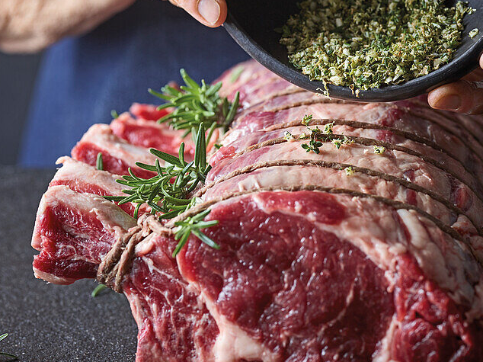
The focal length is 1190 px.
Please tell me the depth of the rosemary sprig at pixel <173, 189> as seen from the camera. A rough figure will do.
59 centimetres
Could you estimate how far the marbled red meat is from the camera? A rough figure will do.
54 centimetres
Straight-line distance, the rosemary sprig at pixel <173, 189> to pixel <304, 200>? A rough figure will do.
8 centimetres
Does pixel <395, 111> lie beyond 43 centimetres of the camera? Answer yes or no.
Yes
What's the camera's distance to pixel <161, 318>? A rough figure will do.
57 centimetres
